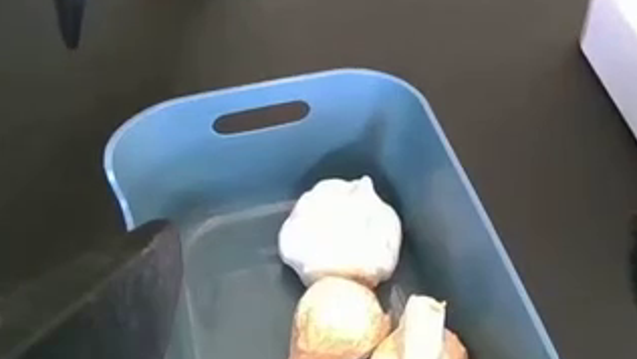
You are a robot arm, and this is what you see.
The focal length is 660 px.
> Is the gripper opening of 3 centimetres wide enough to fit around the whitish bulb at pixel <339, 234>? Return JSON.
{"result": false}
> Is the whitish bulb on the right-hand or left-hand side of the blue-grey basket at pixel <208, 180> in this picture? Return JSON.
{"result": "right"}
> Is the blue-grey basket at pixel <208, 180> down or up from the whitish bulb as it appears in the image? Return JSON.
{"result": "up"}
